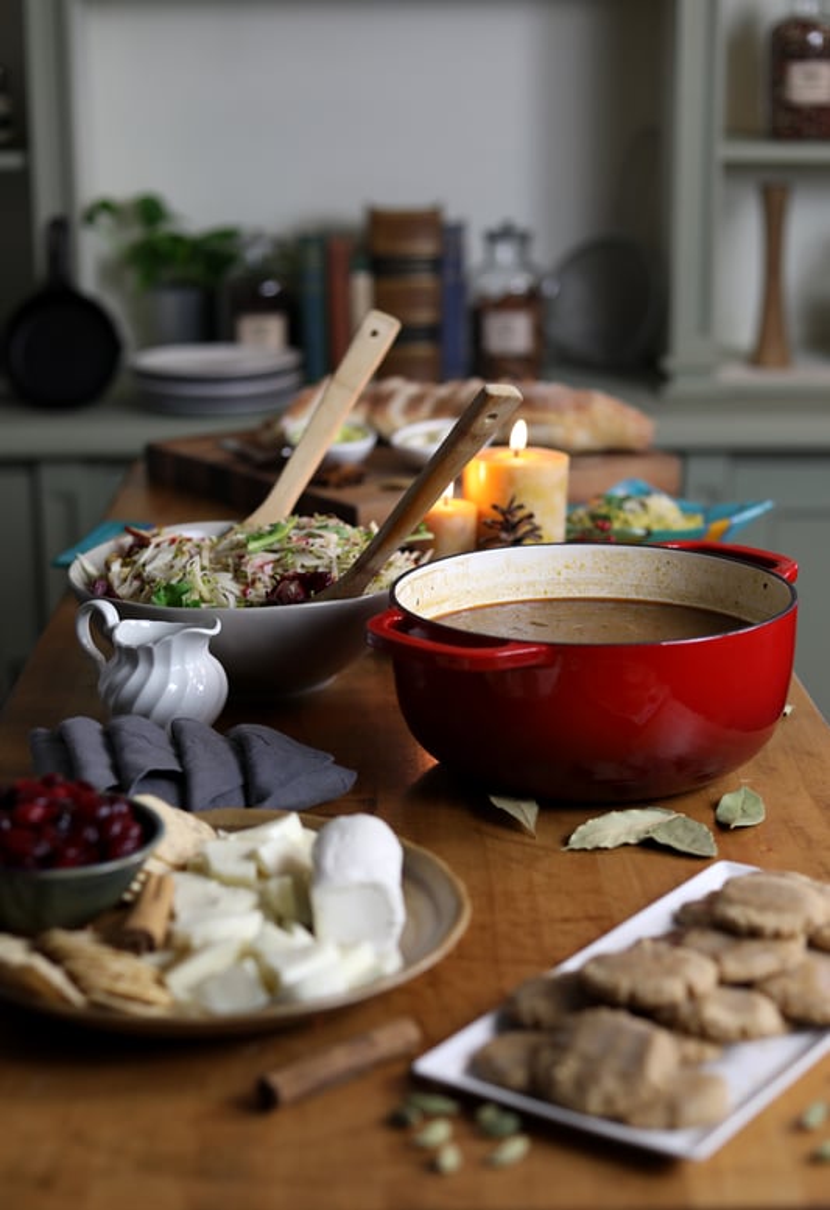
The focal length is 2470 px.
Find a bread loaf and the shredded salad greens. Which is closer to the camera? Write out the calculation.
Bread loaf: at (536, 408), depth ≈ 264.4 cm
Shredded salad greens: at (237, 566), depth ≈ 182.3 cm
Depths: 182.3 < 264.4
Closer to the camera: shredded salad greens
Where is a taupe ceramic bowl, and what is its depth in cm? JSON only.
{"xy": [259, 631], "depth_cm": 174.7}
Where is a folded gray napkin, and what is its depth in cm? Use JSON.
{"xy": [192, 762], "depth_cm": 158.5}
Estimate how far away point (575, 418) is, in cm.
261.4
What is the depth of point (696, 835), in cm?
154.4
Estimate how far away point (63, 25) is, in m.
3.38
